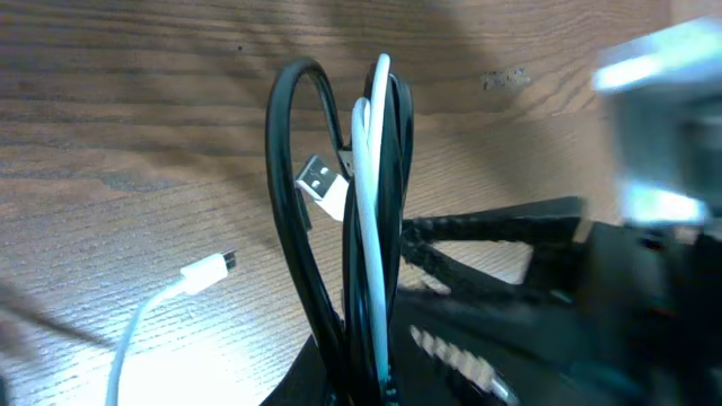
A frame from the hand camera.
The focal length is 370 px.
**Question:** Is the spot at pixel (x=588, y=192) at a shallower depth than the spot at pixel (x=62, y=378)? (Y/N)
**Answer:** N

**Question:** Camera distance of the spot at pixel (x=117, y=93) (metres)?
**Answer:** roughly 0.188 m

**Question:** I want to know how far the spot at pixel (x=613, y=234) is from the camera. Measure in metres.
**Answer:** roughly 0.125 m

